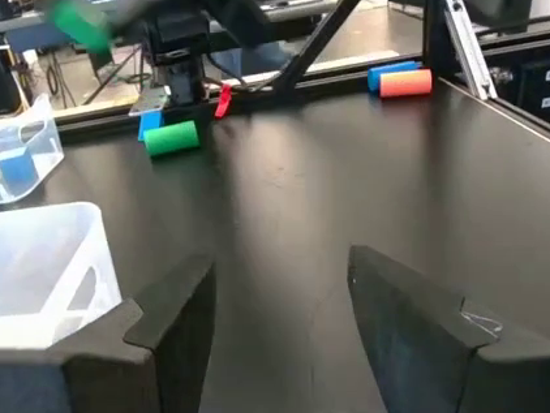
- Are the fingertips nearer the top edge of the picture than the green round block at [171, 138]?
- No
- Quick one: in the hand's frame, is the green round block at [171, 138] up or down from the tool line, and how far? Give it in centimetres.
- Down 5.6 centimetres
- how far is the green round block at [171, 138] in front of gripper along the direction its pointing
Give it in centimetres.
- Approximately 37.7 centimetres
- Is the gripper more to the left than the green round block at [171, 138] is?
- No
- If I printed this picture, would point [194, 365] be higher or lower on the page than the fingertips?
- Lower
